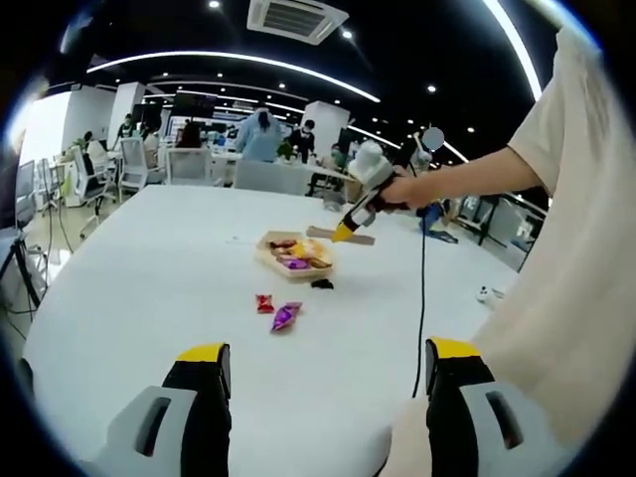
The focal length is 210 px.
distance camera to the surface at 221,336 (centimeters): 27.0
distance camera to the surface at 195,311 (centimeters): 29.2
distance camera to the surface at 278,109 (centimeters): 531.1
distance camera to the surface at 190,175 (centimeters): 154.1
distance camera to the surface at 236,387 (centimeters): 20.5
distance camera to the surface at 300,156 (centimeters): 334.8
